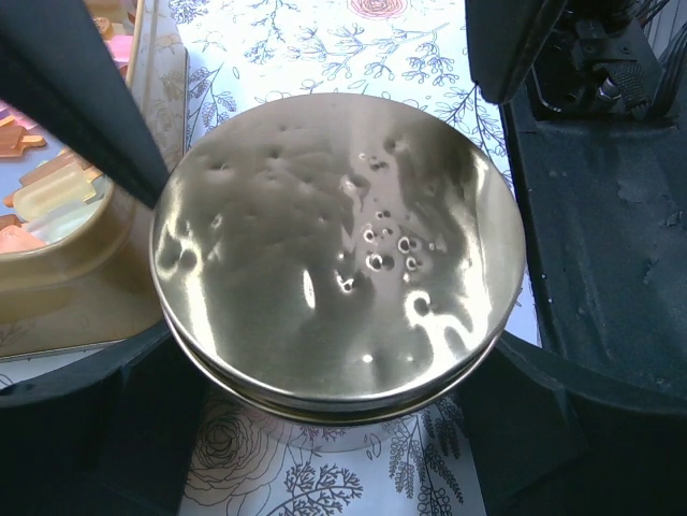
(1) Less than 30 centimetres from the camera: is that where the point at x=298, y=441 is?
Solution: yes
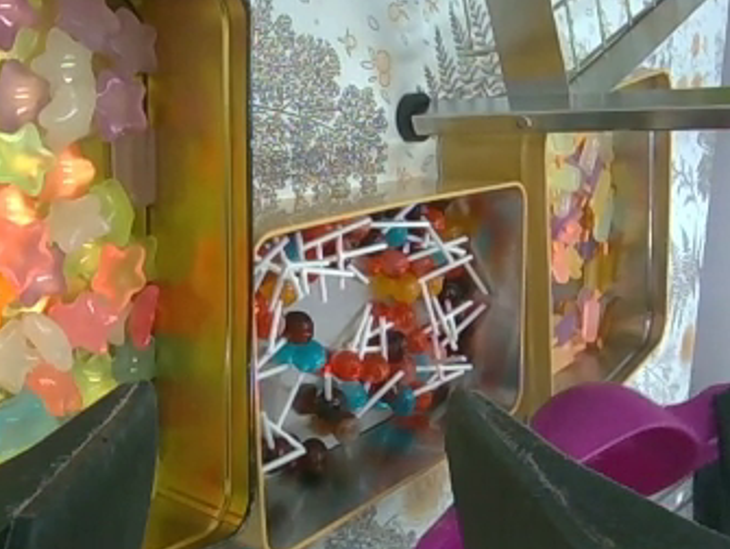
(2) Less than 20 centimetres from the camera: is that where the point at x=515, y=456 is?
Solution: yes
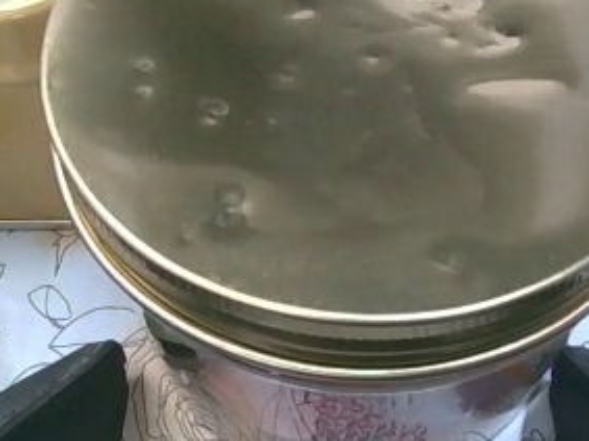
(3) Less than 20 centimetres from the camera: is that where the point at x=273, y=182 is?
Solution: yes
